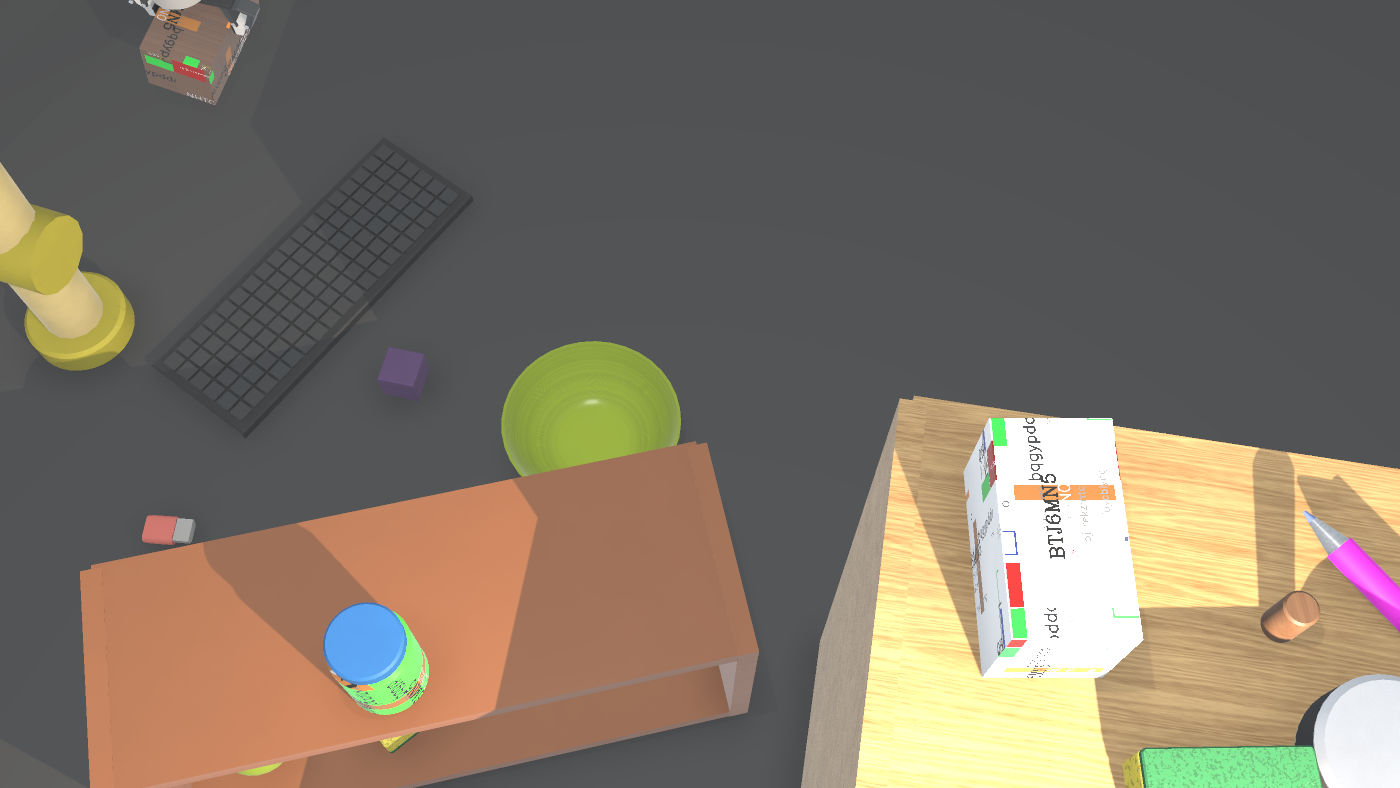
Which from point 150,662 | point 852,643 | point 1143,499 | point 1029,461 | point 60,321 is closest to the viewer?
point 1029,461

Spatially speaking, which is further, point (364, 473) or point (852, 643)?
point (364, 473)

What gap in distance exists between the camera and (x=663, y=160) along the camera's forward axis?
1.612 metres

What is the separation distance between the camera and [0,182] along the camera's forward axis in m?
1.259

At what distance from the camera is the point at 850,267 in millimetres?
1556

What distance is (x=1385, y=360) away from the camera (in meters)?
1.516

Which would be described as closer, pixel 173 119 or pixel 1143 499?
pixel 1143 499

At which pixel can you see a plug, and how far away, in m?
[168, 530], 1.405 m

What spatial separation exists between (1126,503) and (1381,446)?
0.769 meters

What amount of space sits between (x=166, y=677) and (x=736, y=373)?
2.093 ft

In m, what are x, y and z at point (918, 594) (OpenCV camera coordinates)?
(0.126, 0.115, 0.824)

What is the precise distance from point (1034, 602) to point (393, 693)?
536 mm

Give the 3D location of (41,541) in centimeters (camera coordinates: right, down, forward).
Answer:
(-65.0, 14.6, 141.3)

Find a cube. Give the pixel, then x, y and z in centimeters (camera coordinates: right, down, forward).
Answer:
(403,373), at (-30.1, -2.1, 145.3)

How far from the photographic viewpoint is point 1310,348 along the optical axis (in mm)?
1521

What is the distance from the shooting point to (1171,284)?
1552mm

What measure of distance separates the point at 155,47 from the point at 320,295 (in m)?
0.310

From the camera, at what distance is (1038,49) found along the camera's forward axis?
1685 mm

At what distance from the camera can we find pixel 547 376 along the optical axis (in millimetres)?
1459
